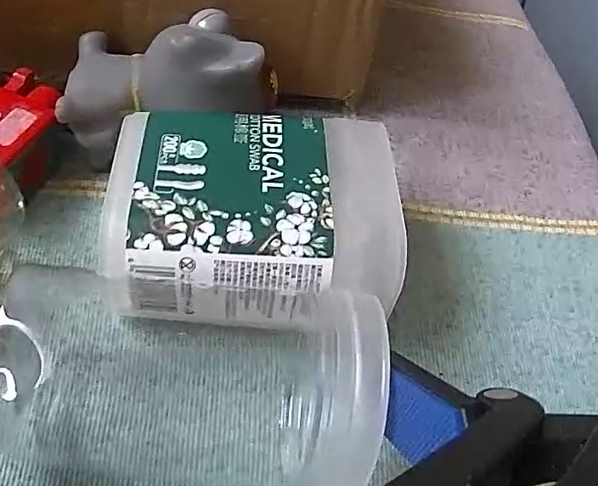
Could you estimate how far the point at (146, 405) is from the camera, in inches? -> I'd estimate 6.7 in.
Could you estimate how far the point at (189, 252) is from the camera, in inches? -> I'd estimate 6.3 in.
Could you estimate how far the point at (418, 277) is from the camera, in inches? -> I'd estimate 8.4 in.
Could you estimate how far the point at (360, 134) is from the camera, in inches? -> I'd estimate 7.5 in.
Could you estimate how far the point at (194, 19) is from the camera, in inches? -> I'd estimate 8.0 in.
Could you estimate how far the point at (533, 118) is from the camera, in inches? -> I'd estimate 11.1 in.
